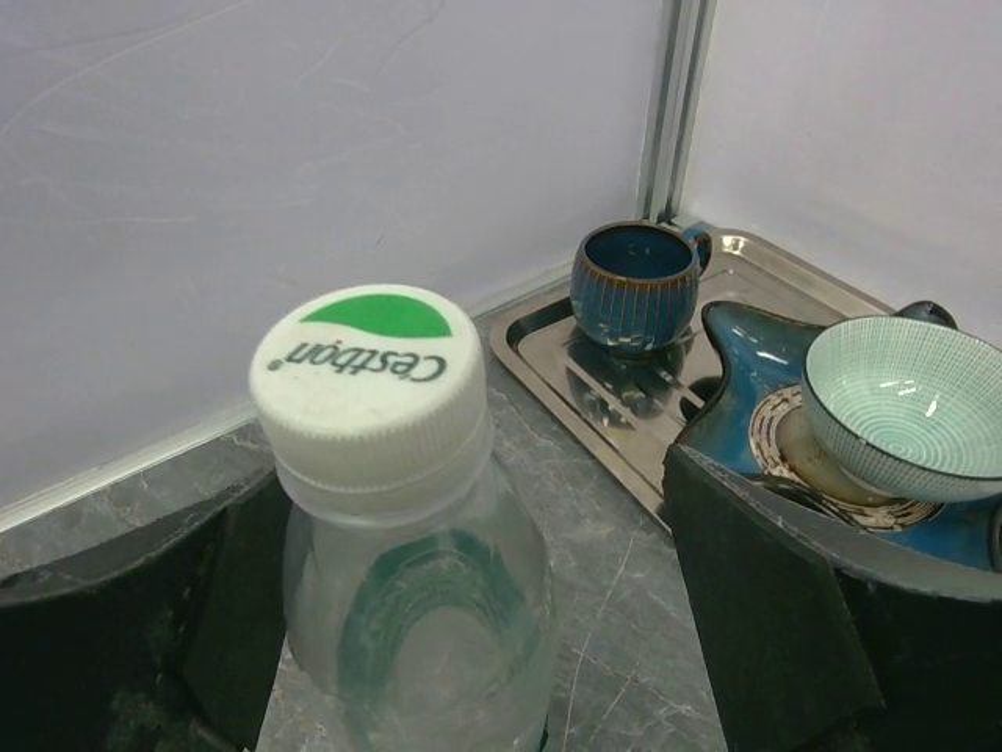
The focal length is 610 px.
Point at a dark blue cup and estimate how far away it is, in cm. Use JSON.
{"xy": [637, 281], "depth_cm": 37.4}
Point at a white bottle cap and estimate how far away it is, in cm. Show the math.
Position in the image: (367, 379)
Endpoints: (259, 415), (483, 383)
Size in pixels = √((483 − 259)² + (415 − 383)²) = 226 px
Actual size ≈ 2.9 cm
Depth = focal length × actual size / size in pixels = 610 × 2.9 / 226 = 7.8 cm
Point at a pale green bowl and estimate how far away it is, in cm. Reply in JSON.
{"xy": [902, 392], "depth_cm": 32.0}
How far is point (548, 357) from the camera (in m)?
0.421
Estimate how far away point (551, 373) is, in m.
0.409
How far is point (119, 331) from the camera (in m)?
0.382
